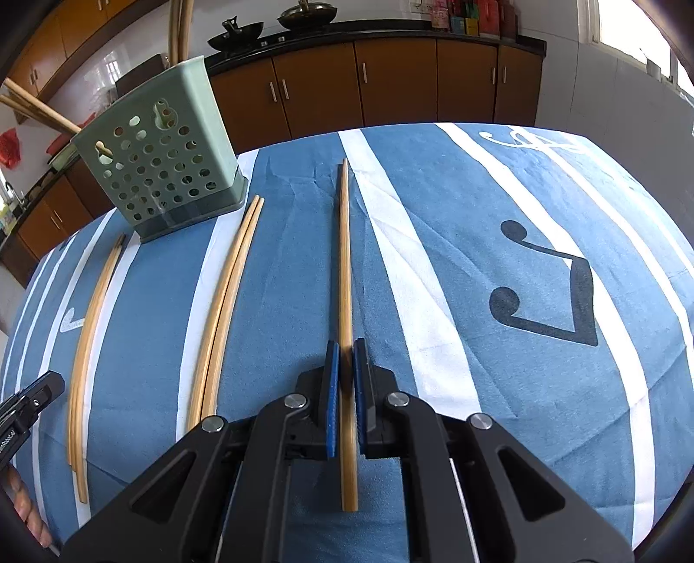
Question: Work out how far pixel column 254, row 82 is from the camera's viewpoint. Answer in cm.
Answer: 93.7 centimeters

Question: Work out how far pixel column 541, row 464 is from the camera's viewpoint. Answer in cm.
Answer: 4.3 centimeters

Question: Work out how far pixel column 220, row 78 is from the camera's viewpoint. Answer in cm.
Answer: 87.1 centimeters

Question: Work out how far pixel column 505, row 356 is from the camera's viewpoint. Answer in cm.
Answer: 11.7 centimeters

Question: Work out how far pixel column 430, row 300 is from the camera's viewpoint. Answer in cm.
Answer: 14.4 centimeters

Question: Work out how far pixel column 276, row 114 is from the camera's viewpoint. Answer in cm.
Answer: 109.3 centimeters

